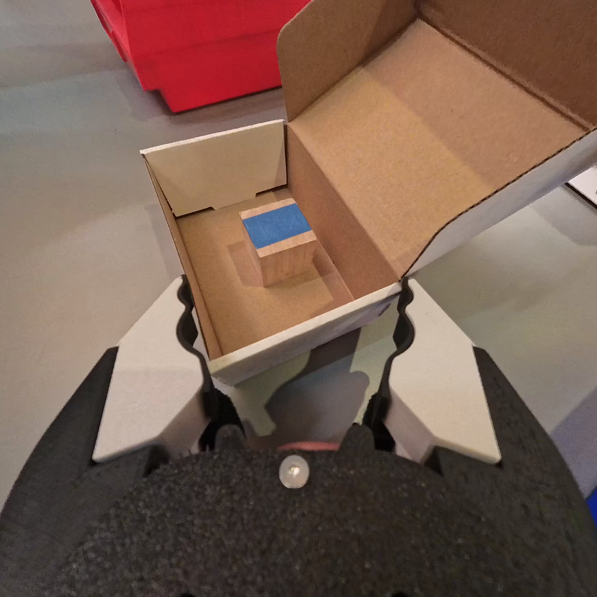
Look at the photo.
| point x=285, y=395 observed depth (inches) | 6 |
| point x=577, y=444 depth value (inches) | 6 |
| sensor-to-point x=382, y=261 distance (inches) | 6 |
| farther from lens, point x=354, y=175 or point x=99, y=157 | point x=99, y=157 |
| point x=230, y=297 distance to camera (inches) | 7 |
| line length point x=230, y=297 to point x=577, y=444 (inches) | 9 |
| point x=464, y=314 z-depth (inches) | 7 |
